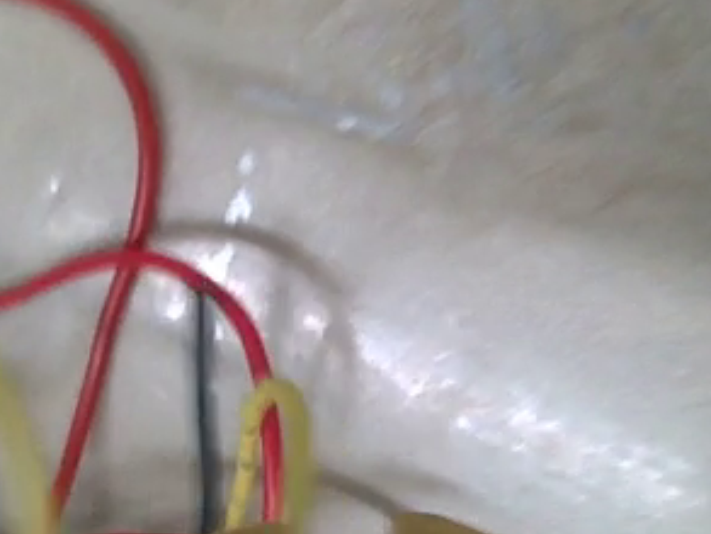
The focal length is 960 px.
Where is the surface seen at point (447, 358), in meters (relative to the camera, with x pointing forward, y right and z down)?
(0.149, 0.014, 0.014)

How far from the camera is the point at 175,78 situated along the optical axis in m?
0.147

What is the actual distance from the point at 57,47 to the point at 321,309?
60 mm

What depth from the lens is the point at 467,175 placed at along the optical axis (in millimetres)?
139

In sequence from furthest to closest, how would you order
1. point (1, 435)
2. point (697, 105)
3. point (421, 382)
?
point (1, 435)
point (421, 382)
point (697, 105)

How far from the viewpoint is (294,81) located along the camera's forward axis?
0.142 metres

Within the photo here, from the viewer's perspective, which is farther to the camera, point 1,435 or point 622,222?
point 1,435

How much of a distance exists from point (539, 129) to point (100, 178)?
2.81 inches

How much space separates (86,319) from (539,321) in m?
0.077

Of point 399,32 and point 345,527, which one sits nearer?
point 399,32

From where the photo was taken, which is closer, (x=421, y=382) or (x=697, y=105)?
(x=697, y=105)

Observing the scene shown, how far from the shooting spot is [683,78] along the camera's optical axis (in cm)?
12.7

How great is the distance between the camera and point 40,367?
17.1 cm

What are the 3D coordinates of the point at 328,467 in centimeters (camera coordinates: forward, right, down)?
(16.1, -0.5, 3.3)

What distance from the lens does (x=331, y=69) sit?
0.459 ft

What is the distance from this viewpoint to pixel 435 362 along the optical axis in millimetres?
150

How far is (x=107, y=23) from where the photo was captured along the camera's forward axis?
14.7cm

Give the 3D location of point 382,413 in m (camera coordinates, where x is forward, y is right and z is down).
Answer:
(0.155, 0.004, 0.023)

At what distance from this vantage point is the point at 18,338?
0.171 m

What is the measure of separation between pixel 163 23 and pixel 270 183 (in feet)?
0.097

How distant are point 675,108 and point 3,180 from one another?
0.109 m

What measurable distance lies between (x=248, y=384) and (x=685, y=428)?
0.226 ft

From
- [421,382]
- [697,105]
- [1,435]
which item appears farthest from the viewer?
[1,435]
